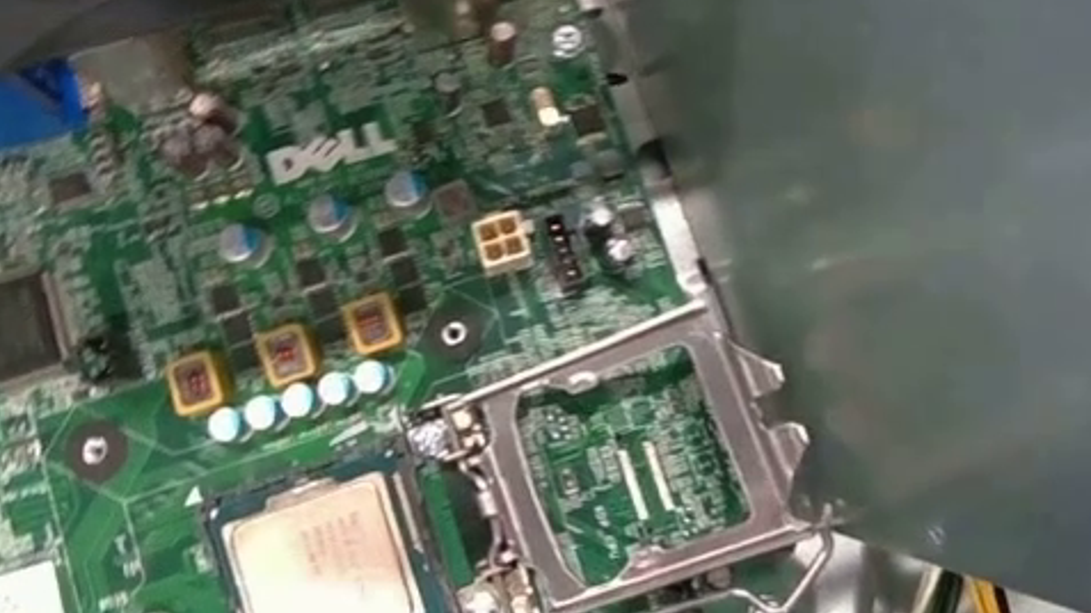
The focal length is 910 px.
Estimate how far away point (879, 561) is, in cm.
20.2
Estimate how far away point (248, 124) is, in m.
0.197
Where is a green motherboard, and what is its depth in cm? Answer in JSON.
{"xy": [177, 319], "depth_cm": 18.8}
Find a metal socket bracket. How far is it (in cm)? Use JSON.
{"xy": [733, 376], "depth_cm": 17.2}
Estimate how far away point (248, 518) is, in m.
0.176
